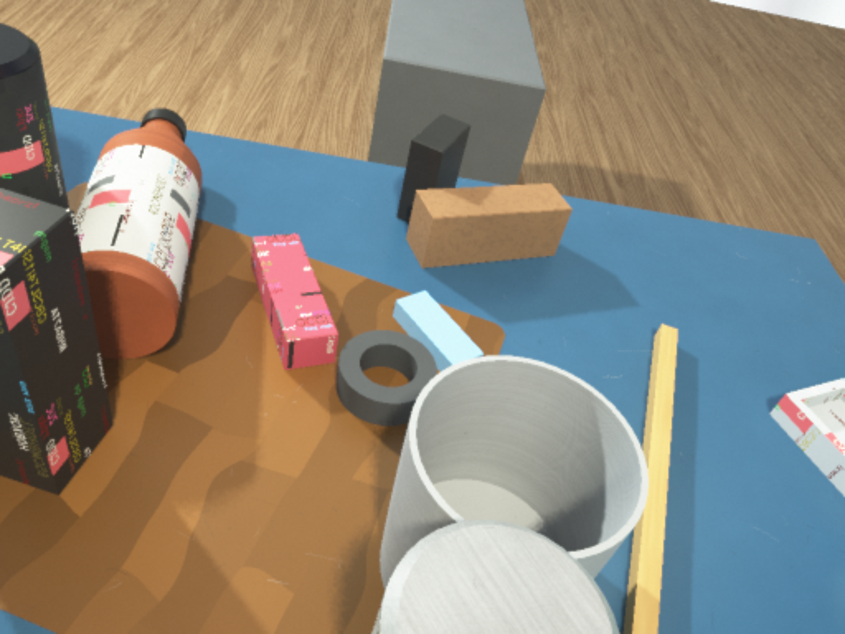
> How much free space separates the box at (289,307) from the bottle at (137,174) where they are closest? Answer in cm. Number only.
3.5
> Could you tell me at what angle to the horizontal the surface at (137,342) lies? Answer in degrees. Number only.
90
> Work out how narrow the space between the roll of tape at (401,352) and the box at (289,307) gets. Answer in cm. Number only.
0.5
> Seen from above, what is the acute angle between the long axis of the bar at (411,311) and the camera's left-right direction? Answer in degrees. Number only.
55
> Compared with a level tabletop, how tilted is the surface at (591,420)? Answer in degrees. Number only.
90
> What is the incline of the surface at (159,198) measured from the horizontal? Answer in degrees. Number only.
30
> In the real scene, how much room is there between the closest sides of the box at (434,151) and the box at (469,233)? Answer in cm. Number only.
0.9
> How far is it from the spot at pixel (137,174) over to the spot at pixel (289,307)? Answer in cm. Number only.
11.4
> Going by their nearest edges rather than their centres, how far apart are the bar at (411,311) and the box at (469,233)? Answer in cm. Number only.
3.9
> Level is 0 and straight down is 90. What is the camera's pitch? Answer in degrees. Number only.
42
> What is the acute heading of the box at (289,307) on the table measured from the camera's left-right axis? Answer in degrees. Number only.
69
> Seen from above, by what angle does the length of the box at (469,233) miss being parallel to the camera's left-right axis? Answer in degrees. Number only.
21
